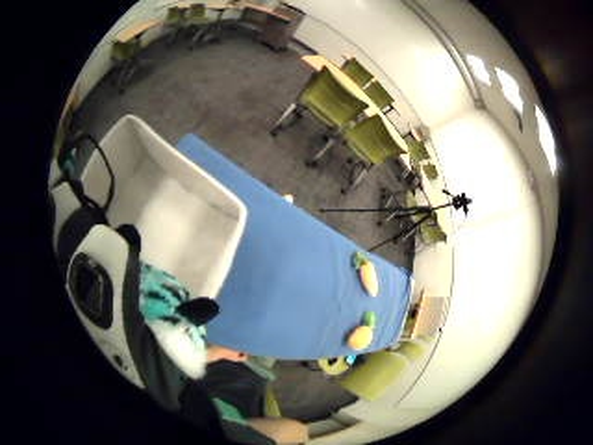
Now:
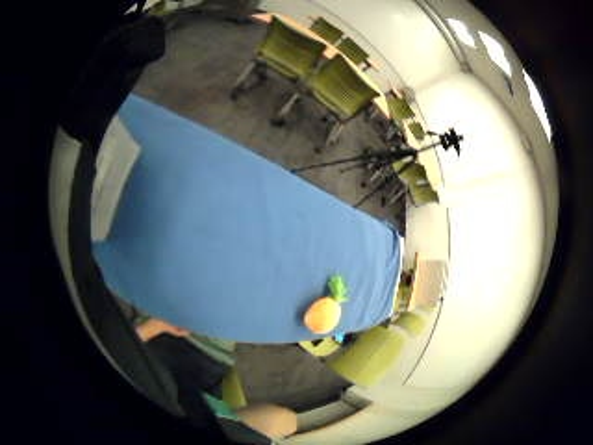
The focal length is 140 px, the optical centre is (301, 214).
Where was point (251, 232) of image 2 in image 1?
[327, 288]
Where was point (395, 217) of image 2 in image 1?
[404, 254]
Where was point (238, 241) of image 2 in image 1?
[320, 294]
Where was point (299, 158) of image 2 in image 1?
[327, 198]
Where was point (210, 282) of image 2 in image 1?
[301, 322]
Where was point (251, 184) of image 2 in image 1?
[328, 255]
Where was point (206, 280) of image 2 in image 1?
[299, 321]
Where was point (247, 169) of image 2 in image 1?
[326, 244]
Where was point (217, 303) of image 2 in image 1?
[302, 334]
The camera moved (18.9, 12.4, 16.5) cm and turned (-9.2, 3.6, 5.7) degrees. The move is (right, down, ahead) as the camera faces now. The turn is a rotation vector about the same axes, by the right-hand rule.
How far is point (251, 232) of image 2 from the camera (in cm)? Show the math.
Same point in image 1: (327, 288)
Lens distortion: too large to triangulate
Depth: about 29.6 cm
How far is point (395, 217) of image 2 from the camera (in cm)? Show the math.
Same point in image 1: (404, 254)
Lens distortion: too large to triangulate
Depth: about 229.7 cm
